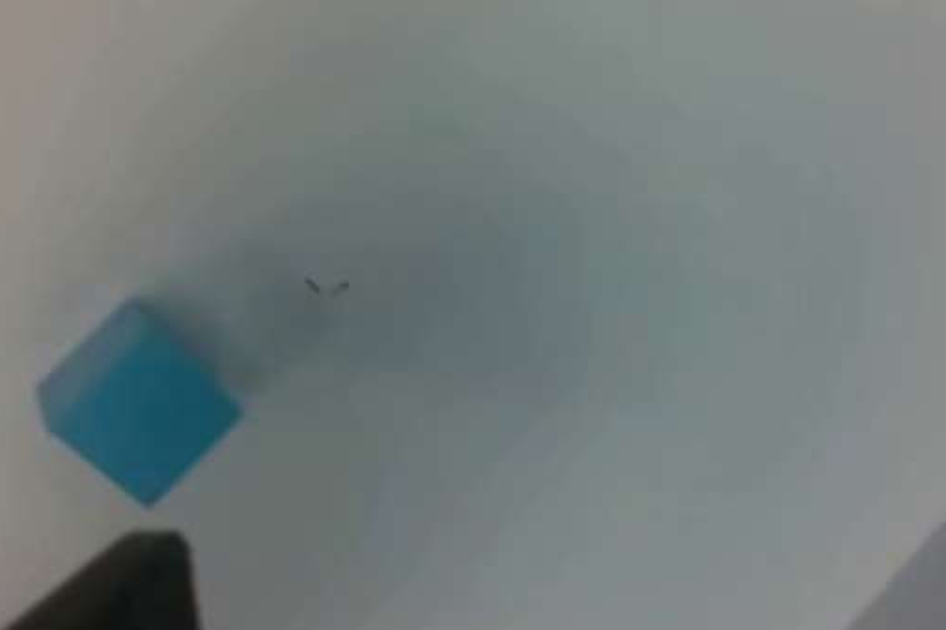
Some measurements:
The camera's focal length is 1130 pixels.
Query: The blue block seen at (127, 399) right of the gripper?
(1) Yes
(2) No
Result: (2)
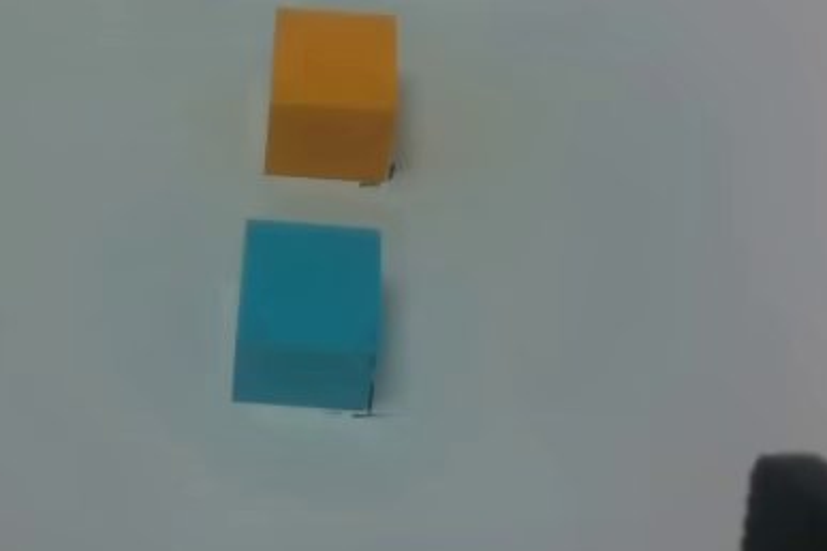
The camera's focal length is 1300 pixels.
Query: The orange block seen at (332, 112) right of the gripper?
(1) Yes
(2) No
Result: (1)
